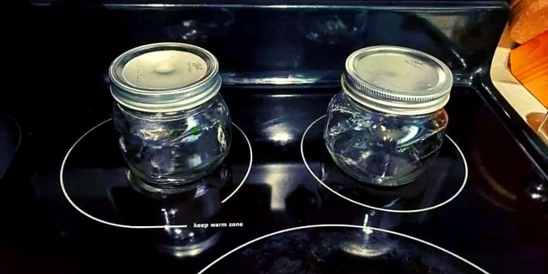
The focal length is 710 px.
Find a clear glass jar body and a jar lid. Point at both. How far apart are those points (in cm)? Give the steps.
Clear glass jar body: at (382, 141), depth ~ 61.4 cm
Jar lid: at (397, 80), depth ~ 57.2 cm
Offset across the image ~ 5.0 cm
Depth offset = 61.4 - 57.2 = 4.2 cm
Straight-line distance = sqrt(offset across the image**2 + depth offset**2) = sqrt(5.0**2 + 4.2**2) = 6.5 cm
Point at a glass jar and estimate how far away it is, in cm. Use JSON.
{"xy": [170, 114], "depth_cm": 55.8}
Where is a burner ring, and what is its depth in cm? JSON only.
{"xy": [142, 226], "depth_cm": 55.4}
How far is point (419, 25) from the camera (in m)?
0.665
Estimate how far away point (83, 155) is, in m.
0.620
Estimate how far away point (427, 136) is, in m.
0.607
